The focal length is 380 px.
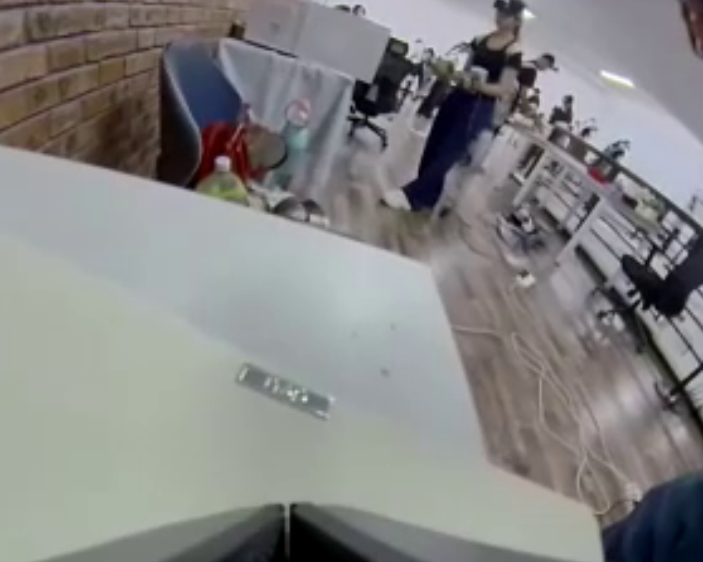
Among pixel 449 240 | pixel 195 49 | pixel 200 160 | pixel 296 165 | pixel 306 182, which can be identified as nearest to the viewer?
pixel 200 160

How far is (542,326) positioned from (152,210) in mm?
2365

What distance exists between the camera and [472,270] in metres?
2.399

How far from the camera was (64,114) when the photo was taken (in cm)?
55.7

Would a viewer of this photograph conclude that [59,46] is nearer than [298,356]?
No

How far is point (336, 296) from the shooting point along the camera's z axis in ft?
0.984

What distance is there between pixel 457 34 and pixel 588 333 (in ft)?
11.845

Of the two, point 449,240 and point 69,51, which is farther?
point 449,240

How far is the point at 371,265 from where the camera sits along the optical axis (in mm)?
360

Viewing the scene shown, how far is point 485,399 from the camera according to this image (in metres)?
1.539

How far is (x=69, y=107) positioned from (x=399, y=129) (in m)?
4.158

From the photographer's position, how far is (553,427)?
5.159 ft

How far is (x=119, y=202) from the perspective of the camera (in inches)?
11.07

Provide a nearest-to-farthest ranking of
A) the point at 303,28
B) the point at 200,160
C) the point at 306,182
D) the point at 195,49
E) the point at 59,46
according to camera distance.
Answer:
the point at 59,46
the point at 200,160
the point at 195,49
the point at 303,28
the point at 306,182

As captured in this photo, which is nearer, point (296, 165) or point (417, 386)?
point (417, 386)

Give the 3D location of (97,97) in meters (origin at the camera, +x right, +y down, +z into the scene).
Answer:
(-0.517, -0.409, 0.654)

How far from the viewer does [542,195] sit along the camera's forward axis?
13.539 feet

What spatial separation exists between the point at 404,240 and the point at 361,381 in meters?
2.170

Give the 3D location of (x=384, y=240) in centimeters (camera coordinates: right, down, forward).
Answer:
(19.6, -24.0, 227.2)

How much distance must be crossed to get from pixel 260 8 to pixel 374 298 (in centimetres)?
169.8

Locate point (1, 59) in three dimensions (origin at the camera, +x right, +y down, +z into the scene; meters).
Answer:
(-0.460, -0.330, 0.352)

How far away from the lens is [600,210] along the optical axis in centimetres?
306.3

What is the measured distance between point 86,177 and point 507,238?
3217 mm
